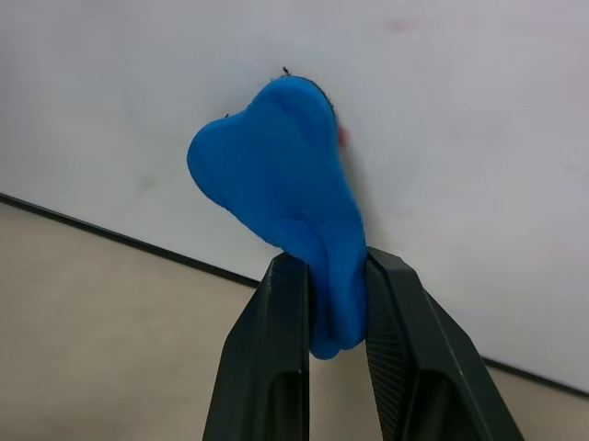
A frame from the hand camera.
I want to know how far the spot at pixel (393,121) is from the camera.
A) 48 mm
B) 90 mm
B
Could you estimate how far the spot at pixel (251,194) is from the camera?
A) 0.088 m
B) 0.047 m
A
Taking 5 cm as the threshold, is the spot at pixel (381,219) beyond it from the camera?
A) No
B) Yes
B
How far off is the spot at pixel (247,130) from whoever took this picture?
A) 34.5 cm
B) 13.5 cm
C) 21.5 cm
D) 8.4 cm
D
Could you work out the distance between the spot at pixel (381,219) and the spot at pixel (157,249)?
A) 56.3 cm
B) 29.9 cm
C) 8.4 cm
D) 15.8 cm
C
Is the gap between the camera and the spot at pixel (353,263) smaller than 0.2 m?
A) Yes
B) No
A
